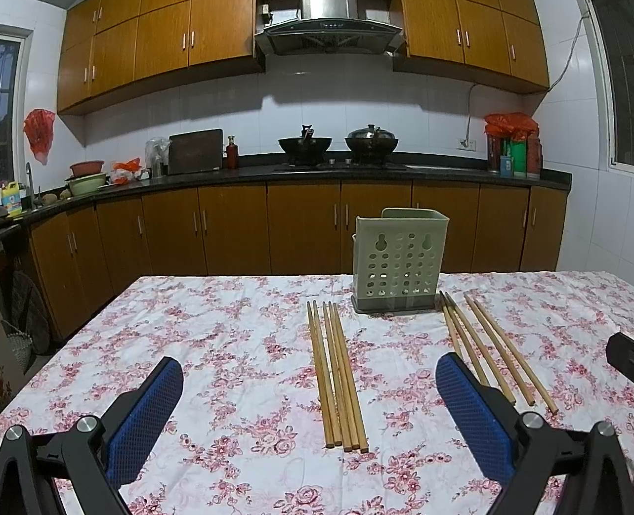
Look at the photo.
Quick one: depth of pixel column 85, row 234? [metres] about 1.49 m
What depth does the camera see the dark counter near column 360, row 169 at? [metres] about 1.56 m
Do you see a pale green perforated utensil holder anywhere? yes
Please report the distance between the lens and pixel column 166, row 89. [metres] about 1.88 m
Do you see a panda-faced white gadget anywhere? no
